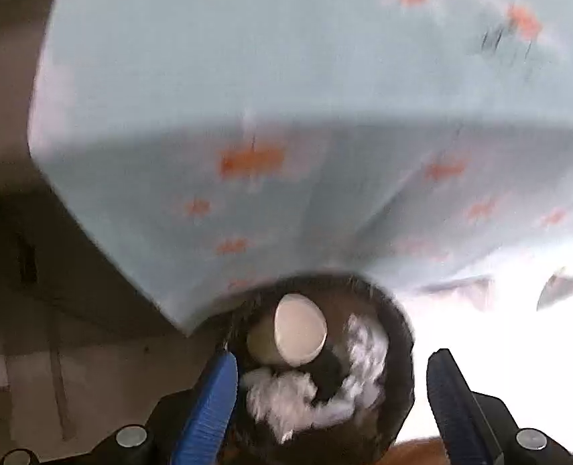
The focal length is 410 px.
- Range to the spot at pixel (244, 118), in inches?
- approximately 5.3 inches
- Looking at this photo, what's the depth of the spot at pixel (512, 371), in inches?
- approximately 39.2 inches
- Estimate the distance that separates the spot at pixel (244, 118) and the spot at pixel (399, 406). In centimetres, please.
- approximately 43.7 centimetres
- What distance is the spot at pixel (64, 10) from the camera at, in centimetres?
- approximately 13.7 centimetres
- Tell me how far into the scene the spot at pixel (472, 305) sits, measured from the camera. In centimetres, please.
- approximately 105.6 centimetres
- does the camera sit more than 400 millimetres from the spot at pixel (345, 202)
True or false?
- false
